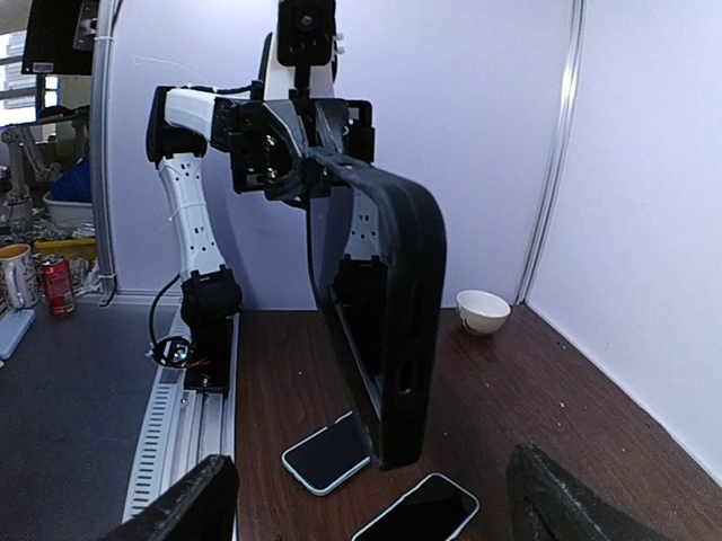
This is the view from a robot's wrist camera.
distance from fingertips to the black phone near (332,455)? I need it in cm.
38.8
How far are the pincers' tips from the dark phone case near (412,231)? I need it in cm.
6.6
